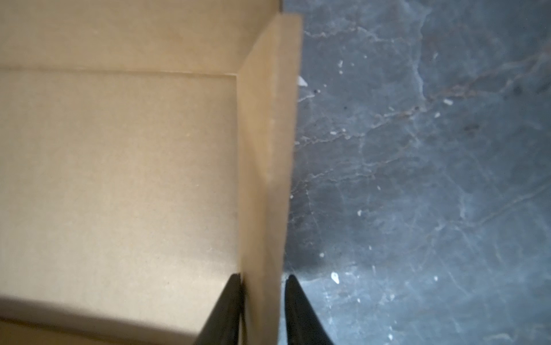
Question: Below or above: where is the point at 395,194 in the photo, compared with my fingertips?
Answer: Above.

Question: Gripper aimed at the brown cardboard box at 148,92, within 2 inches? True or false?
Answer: False.

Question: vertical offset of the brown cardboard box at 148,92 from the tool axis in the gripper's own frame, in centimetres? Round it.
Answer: Up by 8 centimetres.

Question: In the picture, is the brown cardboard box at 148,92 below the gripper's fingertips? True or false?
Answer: False.

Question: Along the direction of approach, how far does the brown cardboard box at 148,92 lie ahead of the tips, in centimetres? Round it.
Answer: About 5 centimetres.

